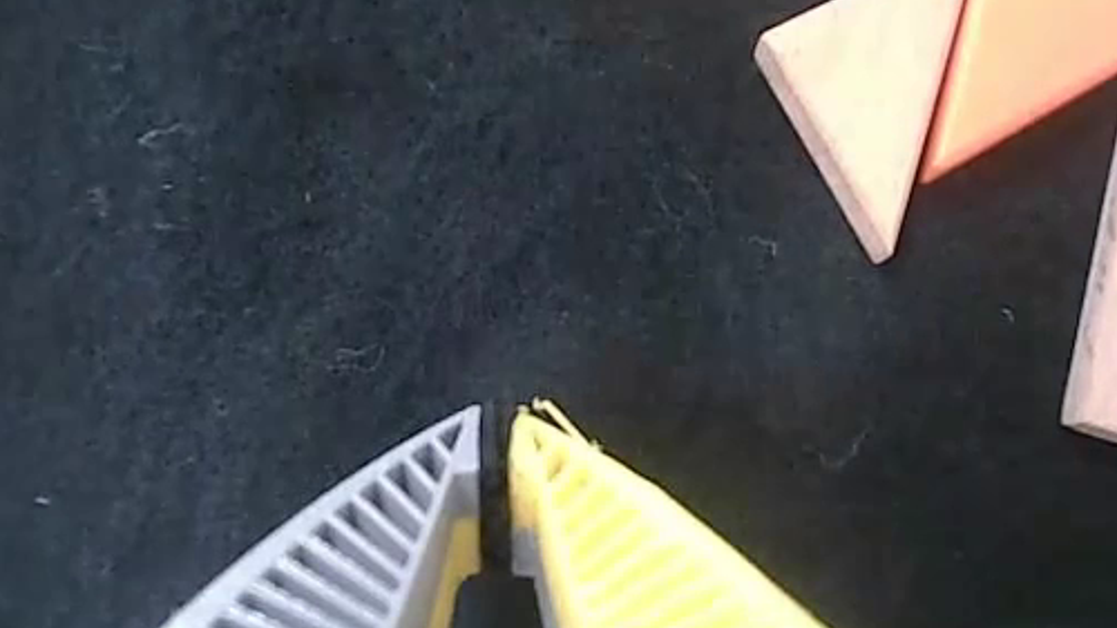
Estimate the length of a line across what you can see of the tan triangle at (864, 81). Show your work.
Physical span ≈ 2.6 cm
Endpoints: (755, 52), (934, 101)
Span in the image = sqrt((934 - 755)^2 + (101 - 52)^2) = 186 px
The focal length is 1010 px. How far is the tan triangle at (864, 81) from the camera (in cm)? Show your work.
Depth = focal length * physical span / span in the image = 1010 * 2.6 / 186 = 14.1 cm
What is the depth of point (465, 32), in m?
0.151
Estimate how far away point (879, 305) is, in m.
0.142
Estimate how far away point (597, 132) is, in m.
0.148
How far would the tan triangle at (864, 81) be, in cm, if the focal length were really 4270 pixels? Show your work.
Depth = focal length * physical span / span in the image = 4270 * 2.6 / 186 = 59.7 cm
